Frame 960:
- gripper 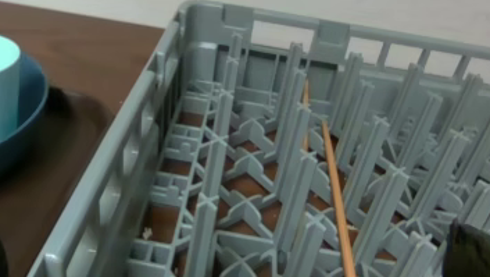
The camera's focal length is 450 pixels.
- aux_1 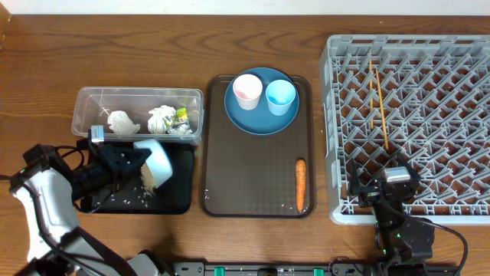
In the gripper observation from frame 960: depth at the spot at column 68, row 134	0.381 meters
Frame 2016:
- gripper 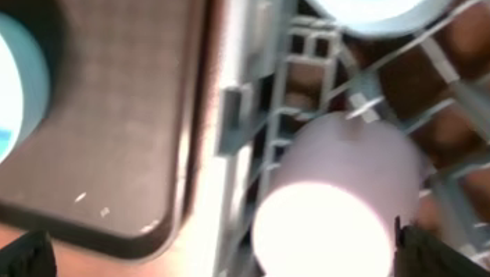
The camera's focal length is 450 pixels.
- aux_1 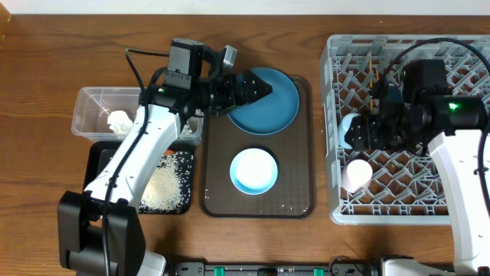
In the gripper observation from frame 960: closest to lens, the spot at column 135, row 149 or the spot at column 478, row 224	the spot at column 135, row 149
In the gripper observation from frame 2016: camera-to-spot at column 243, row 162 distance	0.228 meters
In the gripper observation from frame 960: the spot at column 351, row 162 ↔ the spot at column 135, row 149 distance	0.216 meters
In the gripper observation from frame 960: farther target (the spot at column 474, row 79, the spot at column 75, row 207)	the spot at column 474, row 79
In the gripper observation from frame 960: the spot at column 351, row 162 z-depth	0.413 meters
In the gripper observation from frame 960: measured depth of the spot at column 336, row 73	0.445 meters
